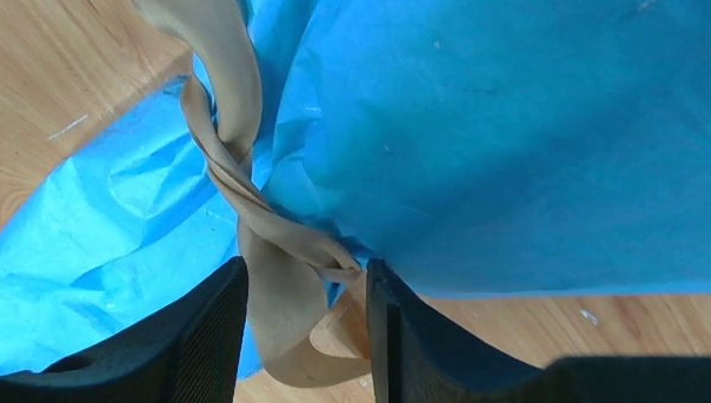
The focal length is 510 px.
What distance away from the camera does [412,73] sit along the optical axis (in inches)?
4.23

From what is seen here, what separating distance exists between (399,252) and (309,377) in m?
0.07

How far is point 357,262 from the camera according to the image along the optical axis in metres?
0.16

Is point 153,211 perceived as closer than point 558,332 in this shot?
Yes

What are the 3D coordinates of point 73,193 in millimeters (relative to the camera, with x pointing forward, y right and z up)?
(180, -104, 3)

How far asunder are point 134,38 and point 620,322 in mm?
233

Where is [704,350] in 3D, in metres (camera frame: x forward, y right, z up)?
(0.221, 0.148, -0.063)

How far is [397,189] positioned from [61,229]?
136mm

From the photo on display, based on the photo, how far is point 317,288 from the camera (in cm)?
16.2

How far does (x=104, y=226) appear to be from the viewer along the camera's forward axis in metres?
0.18

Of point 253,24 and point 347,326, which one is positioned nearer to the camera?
point 253,24

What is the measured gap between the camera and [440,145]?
0.12 meters

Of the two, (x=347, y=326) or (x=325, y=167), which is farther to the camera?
(x=347, y=326)

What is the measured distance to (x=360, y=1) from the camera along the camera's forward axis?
109mm

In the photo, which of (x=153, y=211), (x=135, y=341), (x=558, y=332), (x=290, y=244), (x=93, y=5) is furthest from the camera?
(x=558, y=332)

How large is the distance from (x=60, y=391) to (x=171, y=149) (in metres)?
0.13

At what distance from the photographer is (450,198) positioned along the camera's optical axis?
0.12 m

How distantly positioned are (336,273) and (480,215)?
2.12 inches

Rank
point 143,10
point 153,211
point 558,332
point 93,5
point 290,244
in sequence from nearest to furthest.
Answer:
point 143,10, point 290,244, point 153,211, point 93,5, point 558,332

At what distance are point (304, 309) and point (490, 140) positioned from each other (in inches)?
3.27

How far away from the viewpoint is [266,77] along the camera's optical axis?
14.3cm

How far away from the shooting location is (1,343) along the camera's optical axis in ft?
0.72

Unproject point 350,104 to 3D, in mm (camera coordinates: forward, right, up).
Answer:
(120, -1, 23)
